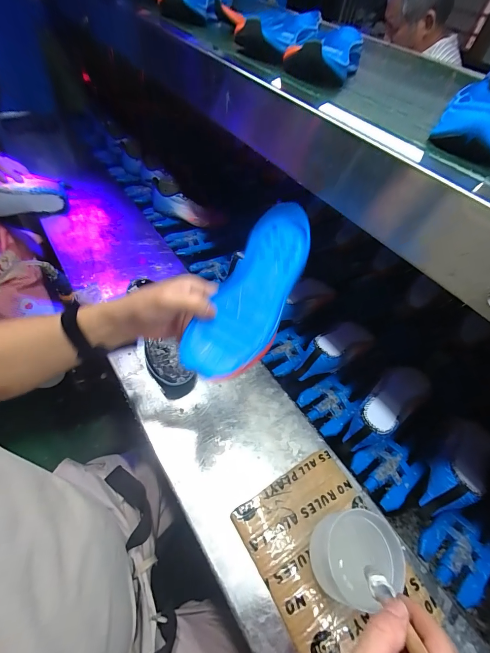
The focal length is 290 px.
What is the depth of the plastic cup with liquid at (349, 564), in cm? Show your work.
Opposite edges: (361, 508), (361, 612)
Real size ≈ 12.8 cm
Apparent size = 612 − 508 = 104 px
Distance = focal length × real size / apparent size = 290 × 12.8 / 104 = 35.7 cm
